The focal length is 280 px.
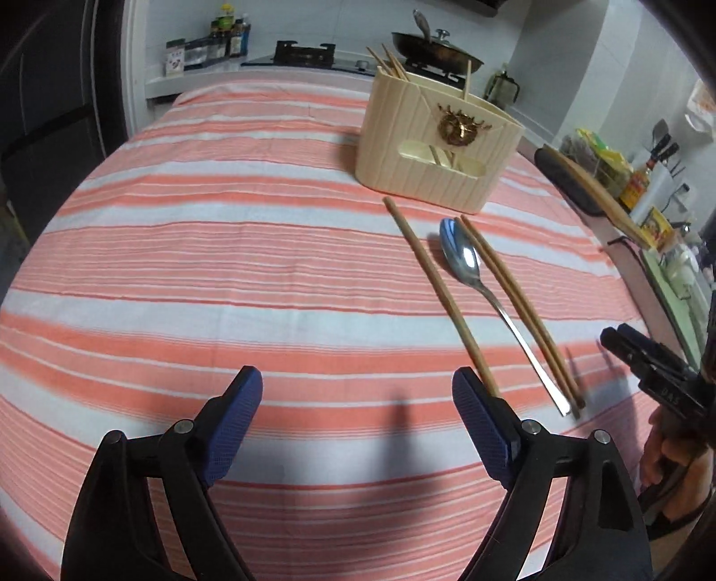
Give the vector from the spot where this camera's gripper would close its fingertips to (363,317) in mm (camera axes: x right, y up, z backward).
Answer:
(5, 20, -50)

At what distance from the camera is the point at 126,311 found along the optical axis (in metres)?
0.141

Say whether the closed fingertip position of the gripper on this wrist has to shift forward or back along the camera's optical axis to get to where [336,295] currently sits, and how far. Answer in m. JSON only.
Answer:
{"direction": "forward", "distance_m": 0.056}

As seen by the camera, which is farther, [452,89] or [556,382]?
[452,89]

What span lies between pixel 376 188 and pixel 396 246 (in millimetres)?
86

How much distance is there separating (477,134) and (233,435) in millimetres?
290

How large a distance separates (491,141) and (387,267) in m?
0.170

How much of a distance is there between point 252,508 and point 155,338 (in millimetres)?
114

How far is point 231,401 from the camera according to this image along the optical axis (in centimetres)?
8.3

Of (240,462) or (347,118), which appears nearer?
(240,462)

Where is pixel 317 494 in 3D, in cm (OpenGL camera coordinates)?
(-1.9, -9.8, -11.0)

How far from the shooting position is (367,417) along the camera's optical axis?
0.141 metres

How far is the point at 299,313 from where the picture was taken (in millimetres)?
172

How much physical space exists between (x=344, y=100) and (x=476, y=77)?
0.890 meters

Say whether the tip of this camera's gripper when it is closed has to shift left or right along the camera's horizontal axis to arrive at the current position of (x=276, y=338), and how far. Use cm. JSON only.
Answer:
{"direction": "left", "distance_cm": 4.7}

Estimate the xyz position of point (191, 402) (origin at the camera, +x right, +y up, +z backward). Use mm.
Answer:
(-89, -58, -123)

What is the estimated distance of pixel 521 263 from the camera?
0.261 metres

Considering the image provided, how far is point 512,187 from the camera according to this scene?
0.391m

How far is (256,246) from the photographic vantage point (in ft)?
0.650

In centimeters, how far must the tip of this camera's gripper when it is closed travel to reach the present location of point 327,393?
2.9

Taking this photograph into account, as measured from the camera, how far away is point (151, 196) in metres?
0.208

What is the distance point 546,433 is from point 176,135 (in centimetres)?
49.5

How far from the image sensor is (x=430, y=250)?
236 millimetres

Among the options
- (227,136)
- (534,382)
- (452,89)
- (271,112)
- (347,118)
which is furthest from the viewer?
(347,118)

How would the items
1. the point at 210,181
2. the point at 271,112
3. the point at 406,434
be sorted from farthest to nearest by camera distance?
the point at 271,112, the point at 210,181, the point at 406,434

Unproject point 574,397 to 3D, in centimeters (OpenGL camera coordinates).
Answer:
(18.8, -8.8, -16.9)

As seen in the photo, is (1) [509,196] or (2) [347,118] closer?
(1) [509,196]
